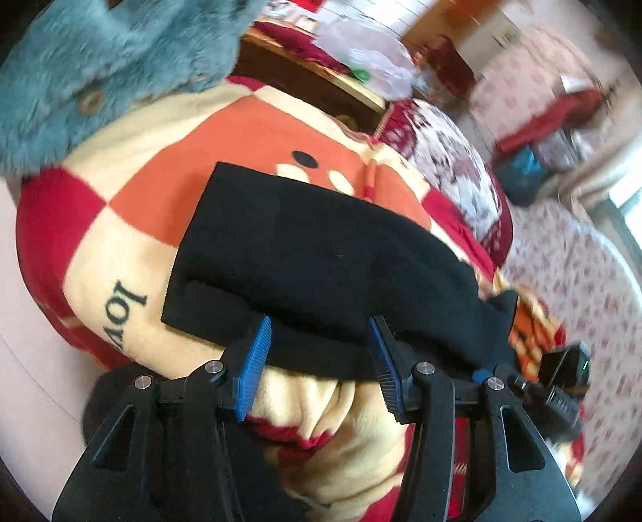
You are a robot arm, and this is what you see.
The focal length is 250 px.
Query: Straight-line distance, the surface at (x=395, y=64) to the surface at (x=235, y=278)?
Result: around 85.0 cm
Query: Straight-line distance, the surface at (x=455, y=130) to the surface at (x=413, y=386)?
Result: around 80.4 cm
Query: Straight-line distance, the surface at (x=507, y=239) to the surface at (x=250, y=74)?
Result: around 91.3 cm
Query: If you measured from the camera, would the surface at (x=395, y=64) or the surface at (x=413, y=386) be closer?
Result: the surface at (x=413, y=386)
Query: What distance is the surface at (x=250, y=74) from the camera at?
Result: around 57.9 cm
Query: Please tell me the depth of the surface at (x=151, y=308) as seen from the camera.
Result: around 11.6 cm
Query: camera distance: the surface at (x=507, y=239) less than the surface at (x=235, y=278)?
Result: no
